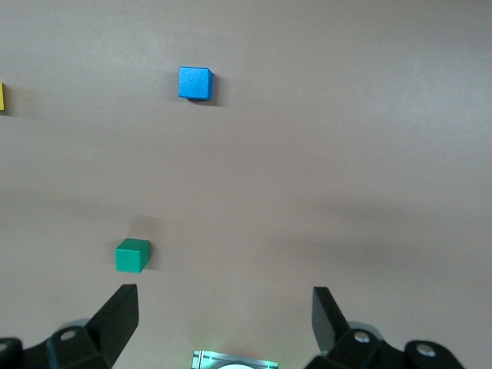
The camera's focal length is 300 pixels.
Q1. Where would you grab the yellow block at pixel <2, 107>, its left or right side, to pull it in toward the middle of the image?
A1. right

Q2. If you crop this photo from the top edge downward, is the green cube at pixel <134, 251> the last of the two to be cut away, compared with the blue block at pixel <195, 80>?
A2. yes

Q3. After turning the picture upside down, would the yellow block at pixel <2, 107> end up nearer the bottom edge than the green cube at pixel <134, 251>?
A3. yes

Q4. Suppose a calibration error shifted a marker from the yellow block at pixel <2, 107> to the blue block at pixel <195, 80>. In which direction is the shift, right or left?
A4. right

